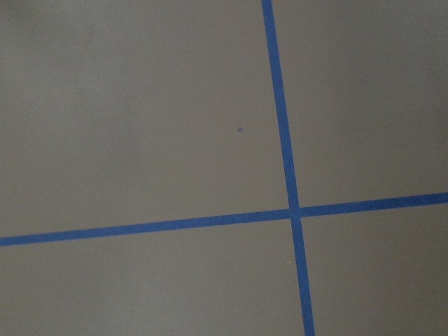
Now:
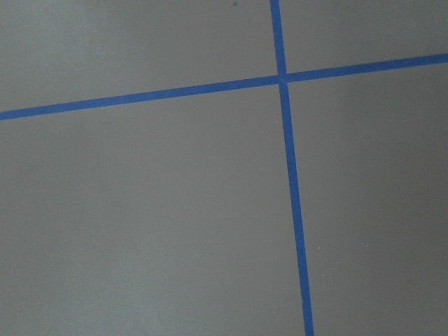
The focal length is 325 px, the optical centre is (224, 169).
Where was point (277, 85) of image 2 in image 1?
[289, 220]
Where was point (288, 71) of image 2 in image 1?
[300, 206]
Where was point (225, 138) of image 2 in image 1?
[232, 277]
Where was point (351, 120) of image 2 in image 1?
[374, 261]
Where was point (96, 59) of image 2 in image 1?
[94, 186]
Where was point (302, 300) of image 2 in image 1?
out of view
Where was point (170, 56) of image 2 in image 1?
[171, 185]
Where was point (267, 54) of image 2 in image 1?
[277, 185]
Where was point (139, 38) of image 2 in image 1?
[139, 166]
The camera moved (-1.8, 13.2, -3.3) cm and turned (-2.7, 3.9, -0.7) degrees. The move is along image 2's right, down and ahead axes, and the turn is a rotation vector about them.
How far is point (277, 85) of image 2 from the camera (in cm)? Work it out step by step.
In image 1: (289, 220)
Lens distortion: small
Corrected for the turn = (289, 220) rotated by (2.7, -3.9, 0.7) degrees = (265, 205)
Parallax in y = 205 − 85 = 120 px
Pixels from centre = 205 − 169 = 36 px
Depth = (focal length × move down − pixels from centre × move ahead) / parallax = (325 × 13.2 − 36 × (-3.3)) / 120 = (4290 − (-118.8)) / 120 = 4408.8 / 120 = 36.7 cm
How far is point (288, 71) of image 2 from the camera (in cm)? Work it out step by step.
In image 1: (300, 206)
Lens distortion: small
Corrected for the turn = (300, 206) rotated by (2.7, -3.9, 0.7) degrees = (276, 191)
Parallax in y = 191 − 71 = 120 px
Pixels from centre = 191 − 169 = 22 px
Depth = (focal length × move down − pixels from centre × move ahead) / parallax = (325 × 13.2 − 22 × (-3.3)) / 120 = (4290 − (-72.6)) / 120 = 4362.6 / 120 = 36.4 cm
